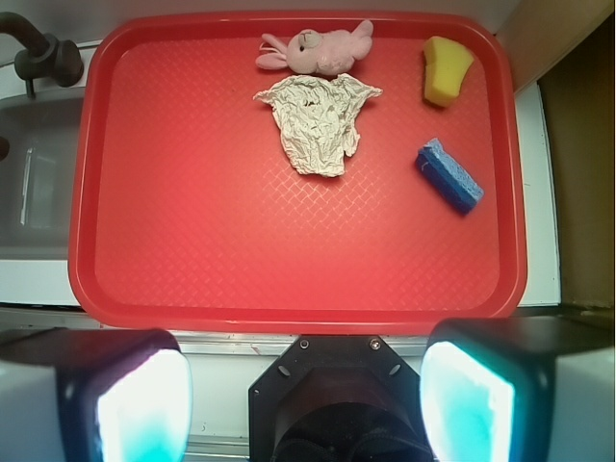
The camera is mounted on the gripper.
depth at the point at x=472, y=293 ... 28.6 centimetres
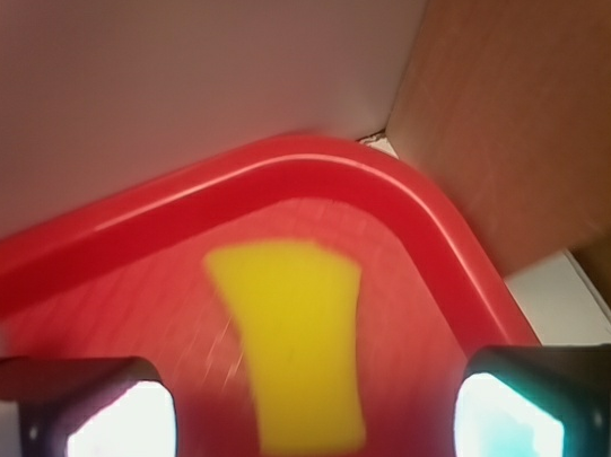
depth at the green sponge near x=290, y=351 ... 12.0 centimetres
